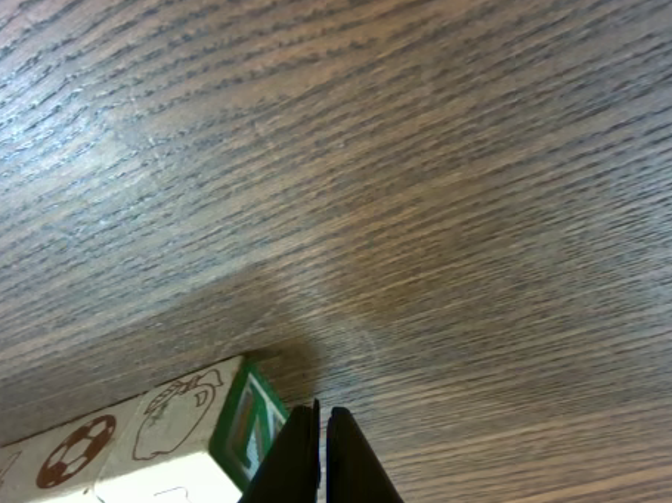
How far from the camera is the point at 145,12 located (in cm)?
8.1

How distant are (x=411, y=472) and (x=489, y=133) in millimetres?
89

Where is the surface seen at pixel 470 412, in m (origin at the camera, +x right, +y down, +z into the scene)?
(0.032, 0.039, 0.115)

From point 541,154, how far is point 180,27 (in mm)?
67

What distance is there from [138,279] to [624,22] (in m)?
0.10

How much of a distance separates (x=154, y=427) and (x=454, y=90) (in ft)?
0.30

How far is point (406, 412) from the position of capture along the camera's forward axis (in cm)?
11.7

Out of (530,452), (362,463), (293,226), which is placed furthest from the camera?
(530,452)

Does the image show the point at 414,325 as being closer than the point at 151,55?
No

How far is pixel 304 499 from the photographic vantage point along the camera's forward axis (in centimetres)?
6.4

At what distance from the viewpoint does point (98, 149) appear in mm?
93

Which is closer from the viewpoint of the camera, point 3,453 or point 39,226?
point 39,226

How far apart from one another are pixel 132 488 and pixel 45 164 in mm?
68

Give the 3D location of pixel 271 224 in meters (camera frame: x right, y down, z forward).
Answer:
(-0.013, -0.005, 0.097)

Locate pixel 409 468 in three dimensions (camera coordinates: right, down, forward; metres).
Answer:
(0.019, 0.057, 0.125)

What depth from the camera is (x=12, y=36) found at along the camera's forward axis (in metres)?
0.08

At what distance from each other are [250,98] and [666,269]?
0.285 feet

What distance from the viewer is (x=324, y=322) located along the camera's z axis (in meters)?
0.11

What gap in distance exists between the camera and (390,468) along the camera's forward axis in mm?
126

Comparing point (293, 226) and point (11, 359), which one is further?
point (11, 359)

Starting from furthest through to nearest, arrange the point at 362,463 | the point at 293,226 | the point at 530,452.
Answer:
the point at 530,452
the point at 293,226
the point at 362,463

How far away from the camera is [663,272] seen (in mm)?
95

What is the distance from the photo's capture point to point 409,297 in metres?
0.10
